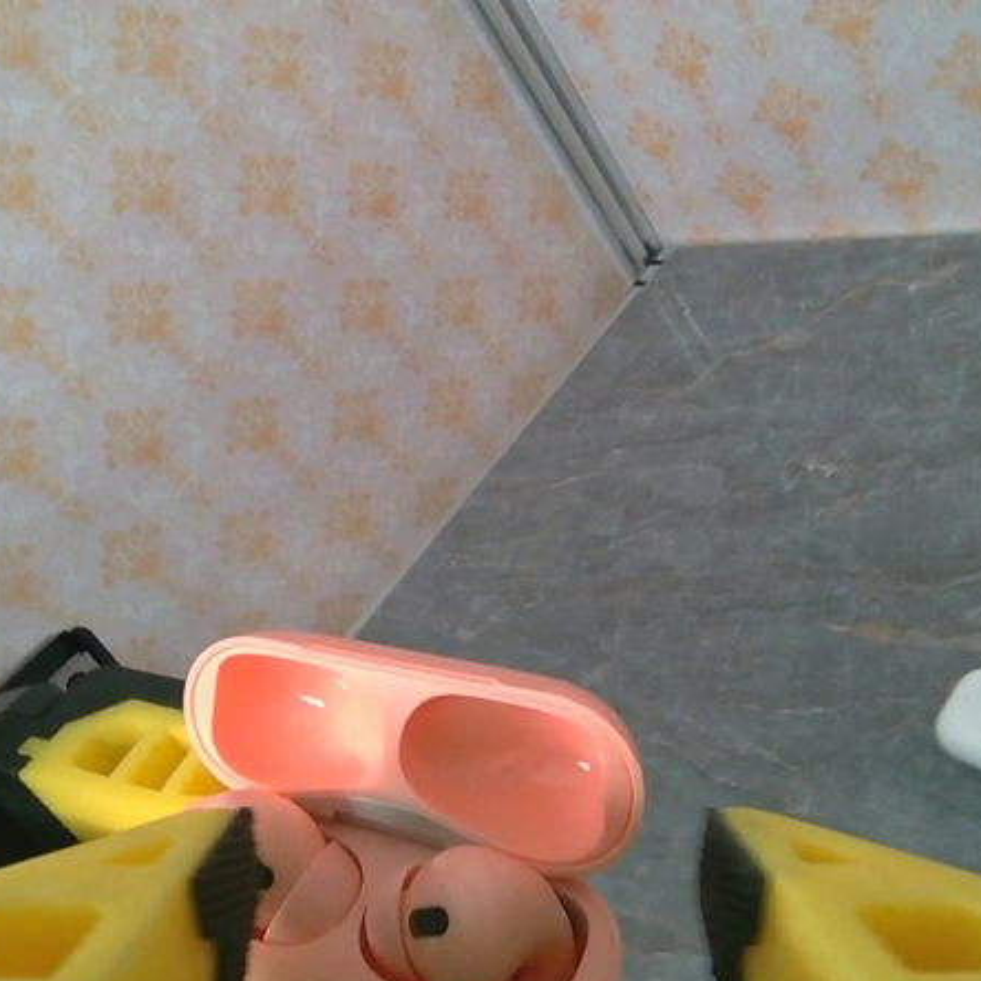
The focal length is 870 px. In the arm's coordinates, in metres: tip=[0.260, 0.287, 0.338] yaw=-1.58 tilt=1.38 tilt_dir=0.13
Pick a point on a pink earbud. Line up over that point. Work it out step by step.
Pink earbud: at (489, 926)
Going straight down, the gripper lands at: (485, 853)
Error right in the image ≈ -0.001 m
Error up in the image ≈ -0.008 m
Image right, in the arm's axes = (cos(yaw), sin(yaw)) = (cos(-1.58), sin(-1.58)) = (-0.009, -1.000)
Image up, in the arm's axes = (-sin(yaw), cos(yaw)) = (1.000, -0.009)
Move = error right × image right + error up × image up = -0.001 × (-0.009, -1.000) + (-0.008) × (1.000, -0.009) = (-0.008, 0.001) m
Goal = tip + move = (0.260, 0.287) + (-0.008, 0.001) = (0.252, 0.288) m
Distance to move = √((-0.008)² + 0.001²) = 0.008 m
Already lined up (within 0.02 m)? 0.008 < 0.02, so yes
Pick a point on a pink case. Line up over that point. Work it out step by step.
Pink case: at (418, 752)
Going straight down, the gripper lands at: (485, 853)
Error right in the image ≈ -0.005 m
Error up in the image ≈ 0.011 m
Image right, in the arm's axes = (cos(yaw), sin(yaw)) = (cos(-1.58), sin(-1.58)) = (-0.009, -1.000)
Image up, in the arm's axes = (-sin(yaw), cos(yaw)) = (1.000, -0.009)
Move = error right × image right + error up × image up = -0.005 × (-0.009, -1.000) + 0.011 × (1.000, -0.009) = (0.011, 0.005) m
Goal = tip + move = (0.260, 0.287) + (0.011, 0.005) = (0.271, 0.292) m
Distance to move = √(0.011² + 0.005²) = 0.012 m
Already lined up (within 0.02 m)? 0.012 < 0.02, so yes
